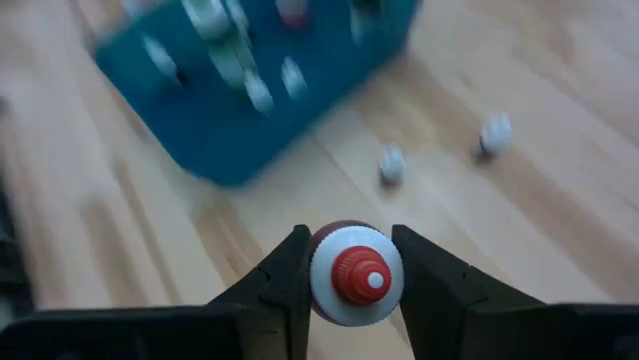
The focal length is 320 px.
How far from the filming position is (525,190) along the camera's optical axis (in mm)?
256

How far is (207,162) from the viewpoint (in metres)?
0.224

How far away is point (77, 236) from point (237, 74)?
0.205m

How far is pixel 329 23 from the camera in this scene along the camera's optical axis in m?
0.351

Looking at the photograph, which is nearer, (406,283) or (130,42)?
(406,283)

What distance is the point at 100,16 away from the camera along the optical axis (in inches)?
16.04

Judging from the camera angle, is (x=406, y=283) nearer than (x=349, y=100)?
Yes

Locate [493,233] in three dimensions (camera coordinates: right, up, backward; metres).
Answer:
(0.132, -0.039, -0.246)

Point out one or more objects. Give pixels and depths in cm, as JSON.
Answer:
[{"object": "red-capped bottle", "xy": [356, 275], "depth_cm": 8.0}]

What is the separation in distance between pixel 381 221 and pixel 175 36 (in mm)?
275

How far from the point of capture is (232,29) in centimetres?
25.9

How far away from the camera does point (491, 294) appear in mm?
62

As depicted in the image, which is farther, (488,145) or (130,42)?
(130,42)

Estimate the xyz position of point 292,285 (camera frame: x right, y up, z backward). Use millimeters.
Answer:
(-6, -21, -67)

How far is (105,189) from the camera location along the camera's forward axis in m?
0.307

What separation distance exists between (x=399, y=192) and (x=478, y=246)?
2.81 inches

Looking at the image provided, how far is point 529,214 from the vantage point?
24.8cm

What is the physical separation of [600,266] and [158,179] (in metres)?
0.364
